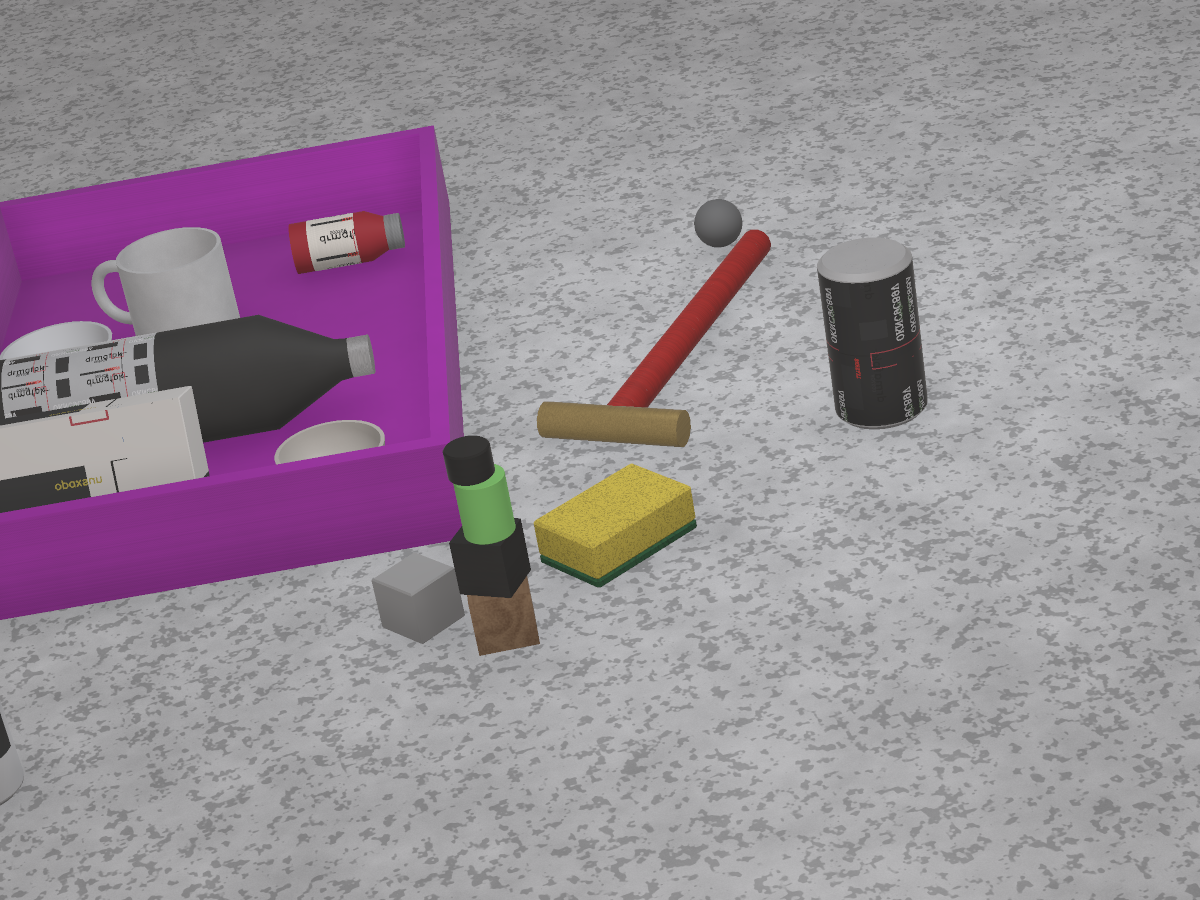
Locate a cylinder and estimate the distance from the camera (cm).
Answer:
(486,509), 158.5 cm

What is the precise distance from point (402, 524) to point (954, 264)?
53.0 cm

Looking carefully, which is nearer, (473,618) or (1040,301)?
(473,618)

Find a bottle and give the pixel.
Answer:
(211, 359)

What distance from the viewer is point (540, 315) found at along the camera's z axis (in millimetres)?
2058

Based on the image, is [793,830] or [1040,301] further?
[1040,301]

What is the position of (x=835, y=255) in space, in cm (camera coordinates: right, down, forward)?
(16.4, -13.5, 178.2)

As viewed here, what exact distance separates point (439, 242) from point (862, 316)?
1.359ft

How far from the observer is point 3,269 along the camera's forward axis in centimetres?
221.9

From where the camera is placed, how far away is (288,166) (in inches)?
88.63

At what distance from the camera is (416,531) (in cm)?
176.0

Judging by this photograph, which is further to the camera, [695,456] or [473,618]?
[695,456]

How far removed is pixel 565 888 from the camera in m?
1.412

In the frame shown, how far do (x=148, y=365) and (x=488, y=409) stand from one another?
0.254 m

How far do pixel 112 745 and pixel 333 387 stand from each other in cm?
46.4

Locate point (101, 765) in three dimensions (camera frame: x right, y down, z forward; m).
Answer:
(-0.309, 0.196, 1.590)

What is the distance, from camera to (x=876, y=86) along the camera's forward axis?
7.795ft

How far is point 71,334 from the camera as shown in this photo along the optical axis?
83.47 inches

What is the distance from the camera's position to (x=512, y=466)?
1845mm
